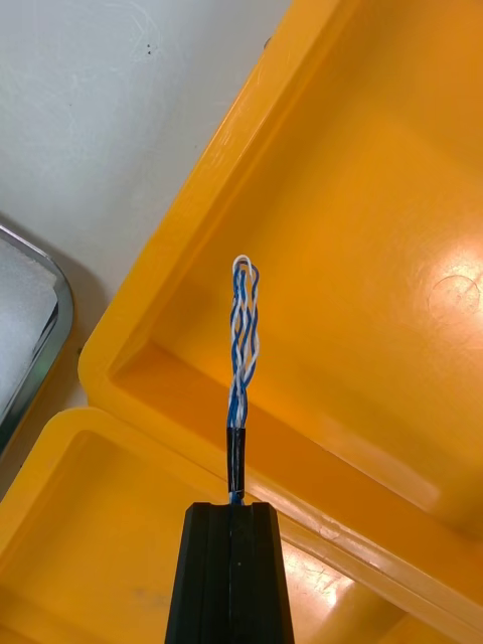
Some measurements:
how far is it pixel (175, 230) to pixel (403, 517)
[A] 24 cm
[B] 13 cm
[A] 24 cm
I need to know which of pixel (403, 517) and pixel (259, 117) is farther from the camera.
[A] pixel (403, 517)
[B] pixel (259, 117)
[A] pixel (403, 517)
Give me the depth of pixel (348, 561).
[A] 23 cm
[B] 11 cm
[A] 23 cm
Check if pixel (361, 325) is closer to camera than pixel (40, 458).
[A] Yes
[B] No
[B] No
